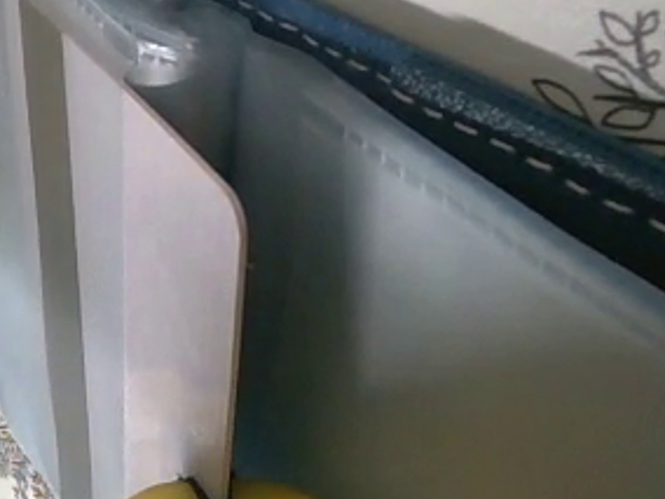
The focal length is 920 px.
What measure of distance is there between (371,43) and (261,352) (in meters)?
0.034

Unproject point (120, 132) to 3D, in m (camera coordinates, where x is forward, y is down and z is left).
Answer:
(0.085, -0.011, 0.020)

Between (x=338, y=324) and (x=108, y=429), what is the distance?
43mm

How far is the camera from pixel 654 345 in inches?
2.39

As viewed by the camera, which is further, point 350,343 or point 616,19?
point 350,343

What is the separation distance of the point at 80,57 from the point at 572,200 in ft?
0.164

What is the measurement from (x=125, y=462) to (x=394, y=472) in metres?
0.041

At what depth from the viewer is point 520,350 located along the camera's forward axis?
0.222 feet

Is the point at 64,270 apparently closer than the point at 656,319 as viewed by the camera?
No

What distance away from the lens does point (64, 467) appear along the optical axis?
133mm

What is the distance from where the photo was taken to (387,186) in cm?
7.3

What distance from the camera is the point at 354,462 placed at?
8.6 centimetres

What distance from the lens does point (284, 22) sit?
0.265 feet

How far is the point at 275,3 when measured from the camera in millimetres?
81

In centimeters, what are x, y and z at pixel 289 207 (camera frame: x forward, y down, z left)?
(8.3, -0.4, 0.4)

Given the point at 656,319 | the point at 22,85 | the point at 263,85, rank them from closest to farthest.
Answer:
the point at 656,319 < the point at 263,85 < the point at 22,85

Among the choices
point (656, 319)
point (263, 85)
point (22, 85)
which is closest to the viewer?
point (656, 319)

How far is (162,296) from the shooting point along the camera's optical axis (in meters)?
0.086

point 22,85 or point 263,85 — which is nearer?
point 263,85

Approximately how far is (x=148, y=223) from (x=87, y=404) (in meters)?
0.039

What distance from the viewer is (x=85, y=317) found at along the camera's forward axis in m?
0.107

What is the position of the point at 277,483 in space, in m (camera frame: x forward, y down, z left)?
(0.089, 0.022, 0.006)
